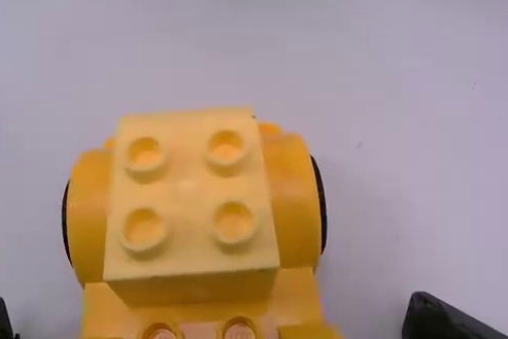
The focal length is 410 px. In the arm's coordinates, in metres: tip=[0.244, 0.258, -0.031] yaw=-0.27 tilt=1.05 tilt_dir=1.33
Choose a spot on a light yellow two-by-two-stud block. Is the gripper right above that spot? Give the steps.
Light yellow two-by-two-stud block: at (189, 192)
Spot straight below the gripper: (208, 318)
Offset right in the image ≈ -0.002 m
Offset up in the image ≈ 0.017 m
Image right, in the arm's axes = (cos(yaw), sin(yaw)) = (cos(-0.27), sin(-0.27)) = (0.964, -0.267)
Image up, in the arm's axes = (-sin(yaw), cos(yaw)) = (0.267, 0.964)
Move = offset right × image right + offset up × image up = -0.002 × (0.964, -0.267) + 0.017 × (0.267, 0.964) = (0.003, 0.017) m
Target = tip + move = (0.244, 0.258) + (0.003, 0.017) = (0.247, 0.275) m
Distance to move = √(0.003² + 0.017²) = 0.017 m
Lined up (within 0.02 m)? 0.017 < 0.02, so yes
